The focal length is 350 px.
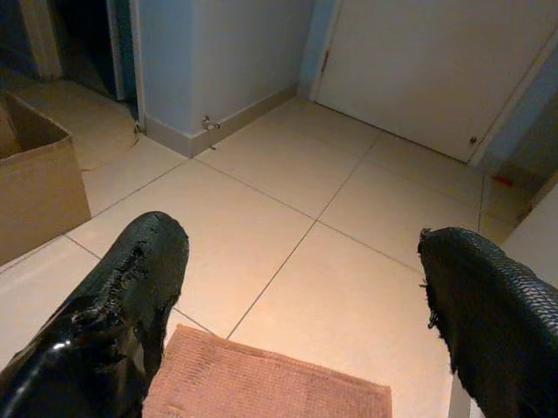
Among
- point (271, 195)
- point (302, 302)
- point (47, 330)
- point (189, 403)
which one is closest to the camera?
point (47, 330)

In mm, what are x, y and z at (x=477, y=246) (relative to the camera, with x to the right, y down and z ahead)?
(45, 9, 79)

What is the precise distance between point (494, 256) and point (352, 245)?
3.284 ft

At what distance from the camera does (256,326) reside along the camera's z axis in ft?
2.707

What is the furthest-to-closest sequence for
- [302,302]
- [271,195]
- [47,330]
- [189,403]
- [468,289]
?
1. [271,195]
2. [302,302]
3. [189,403]
4. [468,289]
5. [47,330]

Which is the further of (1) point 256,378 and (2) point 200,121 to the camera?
(2) point 200,121

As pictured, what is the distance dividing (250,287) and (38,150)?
1.887ft

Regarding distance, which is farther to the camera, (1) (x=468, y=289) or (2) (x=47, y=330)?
(1) (x=468, y=289)

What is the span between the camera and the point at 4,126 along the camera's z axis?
959mm

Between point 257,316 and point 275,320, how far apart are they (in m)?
0.043

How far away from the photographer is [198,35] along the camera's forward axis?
1034 millimetres

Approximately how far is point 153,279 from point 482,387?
75 mm

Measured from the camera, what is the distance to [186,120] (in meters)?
1.202

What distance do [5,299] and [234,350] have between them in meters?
0.518

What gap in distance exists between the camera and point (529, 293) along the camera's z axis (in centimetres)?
6.2

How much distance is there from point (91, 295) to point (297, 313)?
0.846m

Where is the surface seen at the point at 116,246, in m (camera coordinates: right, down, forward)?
(-0.035, 0.009, 0.076)

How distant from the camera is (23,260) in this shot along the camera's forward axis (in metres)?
0.852

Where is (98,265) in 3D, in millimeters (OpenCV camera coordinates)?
(-36, 12, 71)

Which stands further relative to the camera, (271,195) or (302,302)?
(271,195)

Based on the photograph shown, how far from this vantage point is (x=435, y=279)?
0.299 ft

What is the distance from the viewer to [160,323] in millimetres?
80

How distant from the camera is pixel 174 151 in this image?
1265mm
